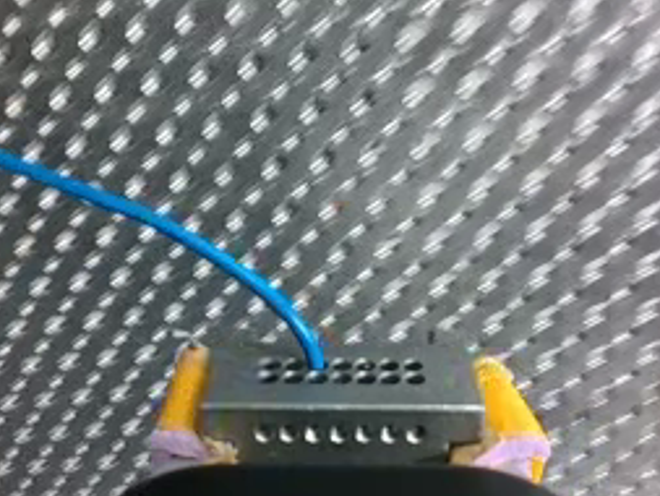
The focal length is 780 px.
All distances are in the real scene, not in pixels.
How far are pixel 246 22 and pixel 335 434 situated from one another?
207 mm

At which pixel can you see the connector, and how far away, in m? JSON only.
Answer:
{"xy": [337, 408], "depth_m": 0.119}

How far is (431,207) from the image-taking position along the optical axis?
1.022 feet

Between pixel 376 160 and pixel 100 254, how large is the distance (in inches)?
5.17

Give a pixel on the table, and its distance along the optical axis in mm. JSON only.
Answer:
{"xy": [622, 126], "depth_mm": 286}

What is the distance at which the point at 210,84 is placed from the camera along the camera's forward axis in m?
0.30

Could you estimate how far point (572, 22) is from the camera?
274mm

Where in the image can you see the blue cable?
(100, 202)

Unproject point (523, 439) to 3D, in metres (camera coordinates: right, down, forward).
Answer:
(0.030, 0.029, 0.120)

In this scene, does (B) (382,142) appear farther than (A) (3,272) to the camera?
No

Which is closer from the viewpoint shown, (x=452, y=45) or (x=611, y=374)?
(x=452, y=45)

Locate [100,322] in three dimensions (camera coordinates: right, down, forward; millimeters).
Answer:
(-106, 34, 364)

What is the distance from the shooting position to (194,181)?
0.32 metres

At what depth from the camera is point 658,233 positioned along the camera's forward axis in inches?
11.85

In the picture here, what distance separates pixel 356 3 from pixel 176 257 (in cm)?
13.2

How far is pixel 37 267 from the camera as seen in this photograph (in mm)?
354

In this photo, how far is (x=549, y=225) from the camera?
0.31 metres

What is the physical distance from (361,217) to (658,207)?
0.11 metres

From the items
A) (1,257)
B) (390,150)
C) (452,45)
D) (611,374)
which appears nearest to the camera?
(452,45)

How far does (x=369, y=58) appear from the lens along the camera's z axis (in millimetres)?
291
